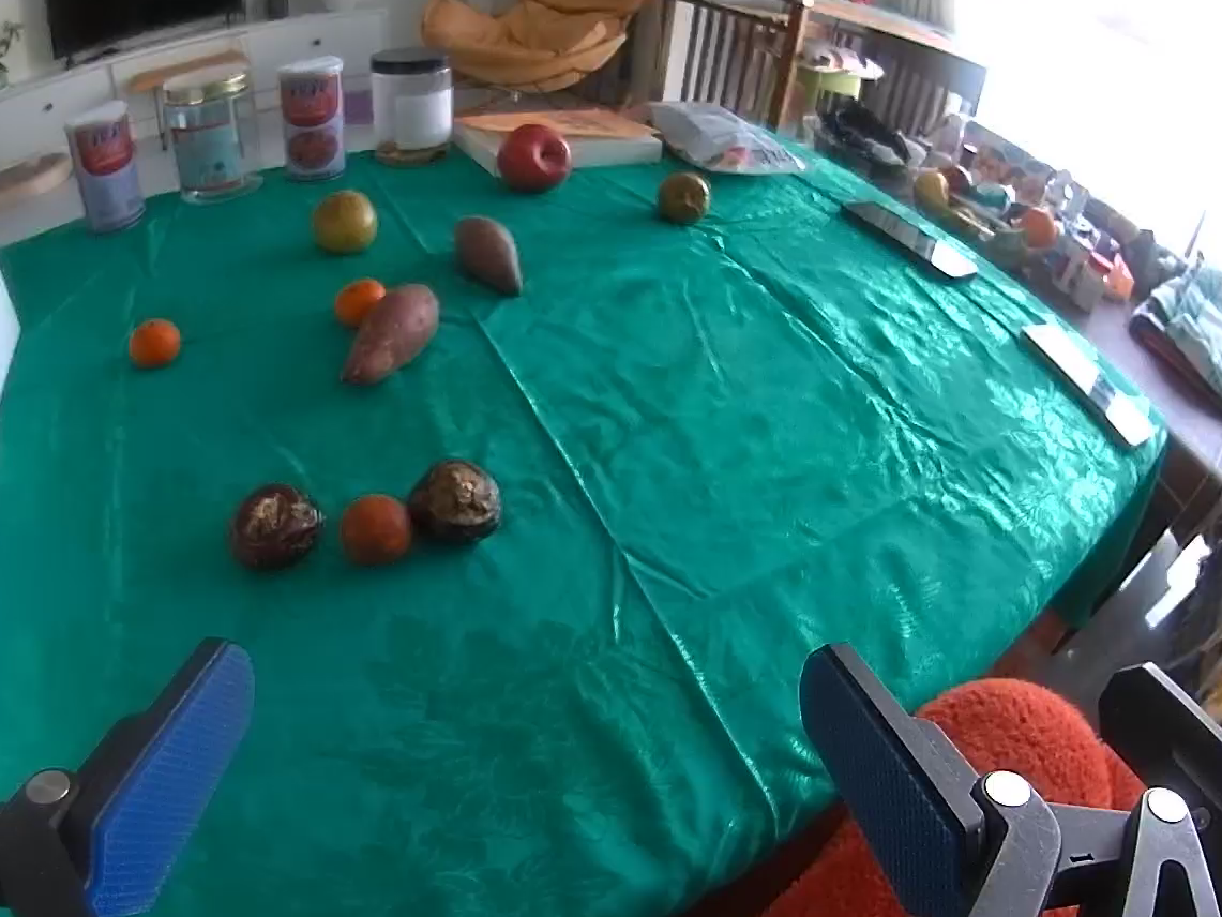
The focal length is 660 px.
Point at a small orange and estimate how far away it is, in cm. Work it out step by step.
Location: (377, 528)
Opposite edges: (339, 537), (411, 523)
Size in pixels = sqrt((411 - 339)^2 + (537 - 523)^2) = 73 px
Real size: about 3.3 cm
Distance from the camera = focal length * real size / size in pixels = 660 * 3.3 / 73 = 29.8 cm
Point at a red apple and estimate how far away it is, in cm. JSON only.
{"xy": [534, 156], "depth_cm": 56.0}
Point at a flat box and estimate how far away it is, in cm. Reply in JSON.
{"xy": [586, 135], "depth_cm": 65.0}
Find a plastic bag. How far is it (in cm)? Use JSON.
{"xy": [720, 137], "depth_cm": 66.7}
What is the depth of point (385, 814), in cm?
21.4
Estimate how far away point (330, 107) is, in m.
0.556
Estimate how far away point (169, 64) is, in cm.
209.0
